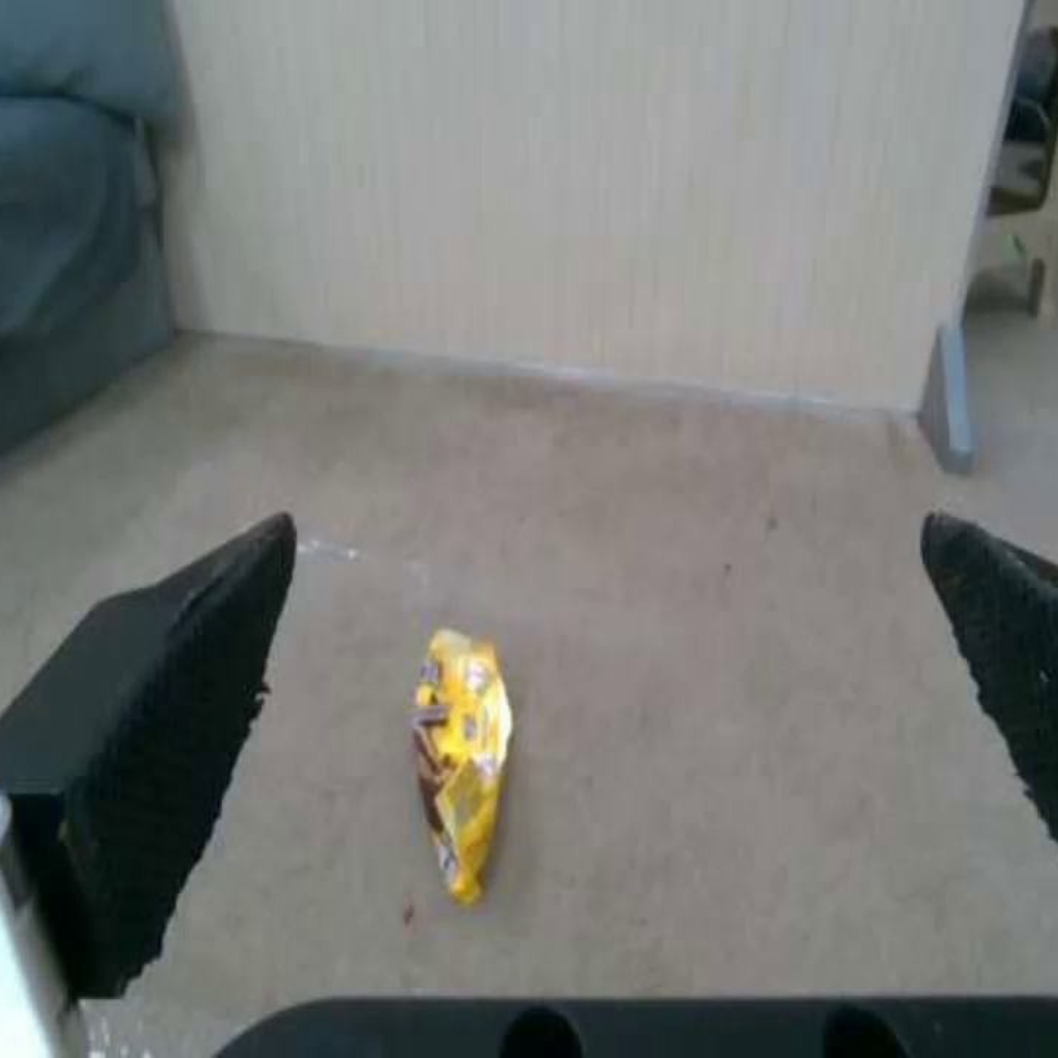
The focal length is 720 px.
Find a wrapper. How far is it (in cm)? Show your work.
Location: (463, 757)
Edge pixels: (420, 767), (506, 767)
Apparent size = 506 - 420 = 86 px
True size ≈ 6.7 cm
Depth = focal length × true size / apparent size = 720 × 6.7 / 86 = 56.1 cm
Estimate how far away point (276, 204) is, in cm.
113.3
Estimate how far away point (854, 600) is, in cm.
72.4
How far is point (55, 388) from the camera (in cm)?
101.1
